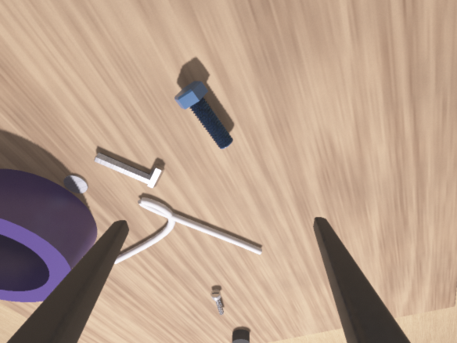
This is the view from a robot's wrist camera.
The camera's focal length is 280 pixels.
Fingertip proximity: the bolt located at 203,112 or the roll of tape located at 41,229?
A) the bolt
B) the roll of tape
A) the bolt

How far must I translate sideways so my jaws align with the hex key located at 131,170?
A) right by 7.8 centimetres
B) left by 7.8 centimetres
B) left by 7.8 centimetres

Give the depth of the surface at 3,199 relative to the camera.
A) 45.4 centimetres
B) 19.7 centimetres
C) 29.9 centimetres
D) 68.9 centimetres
B) 19.7 centimetres

